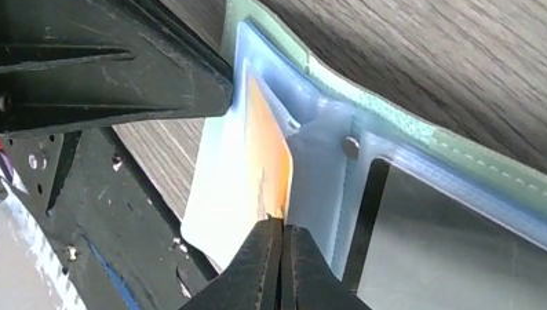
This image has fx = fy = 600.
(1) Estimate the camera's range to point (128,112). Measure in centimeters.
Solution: About 19.8 cm from the camera.
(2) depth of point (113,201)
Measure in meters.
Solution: Its depth is about 0.296 m.
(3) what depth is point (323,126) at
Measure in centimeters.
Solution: 17.9 cm.
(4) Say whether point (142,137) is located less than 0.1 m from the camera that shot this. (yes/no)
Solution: No.
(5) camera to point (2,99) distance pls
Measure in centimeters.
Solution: The camera is 19.1 cm from point (2,99).
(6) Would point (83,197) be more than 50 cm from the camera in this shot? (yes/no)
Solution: No.
